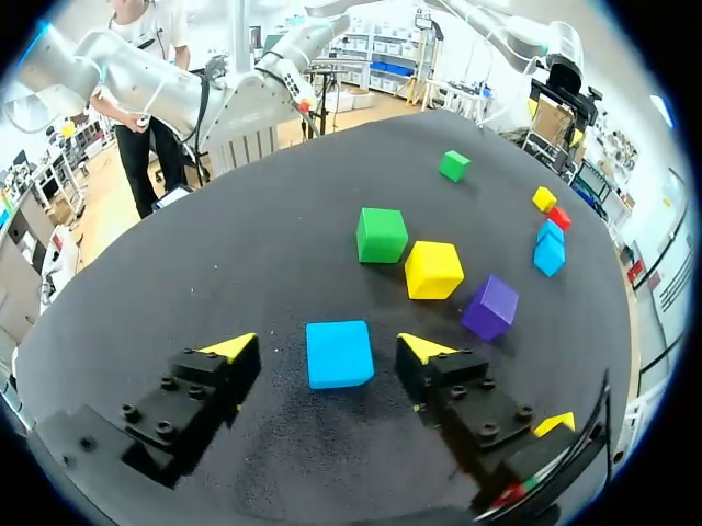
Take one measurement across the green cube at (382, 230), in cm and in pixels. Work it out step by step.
Actual size ≈ 4.0 cm
Opposite edges: (382, 208), (382, 263)
Size in pixels = 263 - 208 = 55 px
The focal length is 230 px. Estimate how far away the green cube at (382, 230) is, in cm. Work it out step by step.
Distance from the camera = focal length × actual size / size in pixels = 230 × 4.0 / 55 = 16.7 cm
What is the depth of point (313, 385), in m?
0.099
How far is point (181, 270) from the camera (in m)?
0.155
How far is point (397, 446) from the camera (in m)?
0.092
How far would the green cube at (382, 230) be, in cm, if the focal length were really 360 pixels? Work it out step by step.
Distance from the camera = focal length × actual size / size in pixels = 360 × 4.0 / 55 = 26.2 cm
